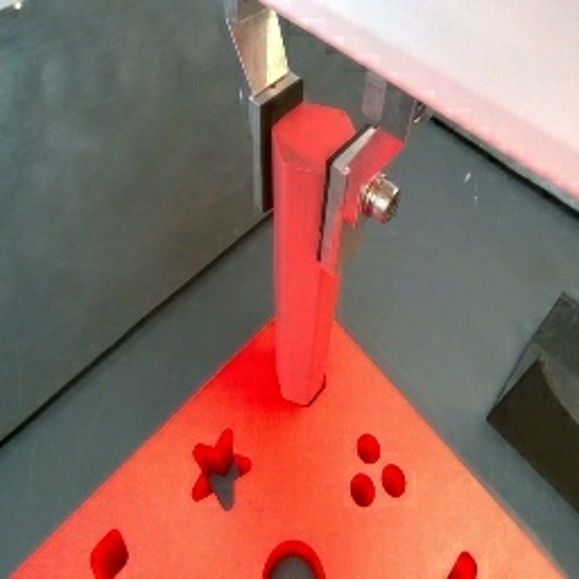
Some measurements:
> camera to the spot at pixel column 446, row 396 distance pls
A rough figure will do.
292mm
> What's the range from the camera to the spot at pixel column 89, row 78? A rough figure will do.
289mm
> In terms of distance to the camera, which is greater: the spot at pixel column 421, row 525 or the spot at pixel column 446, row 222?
The spot at pixel column 446, row 222
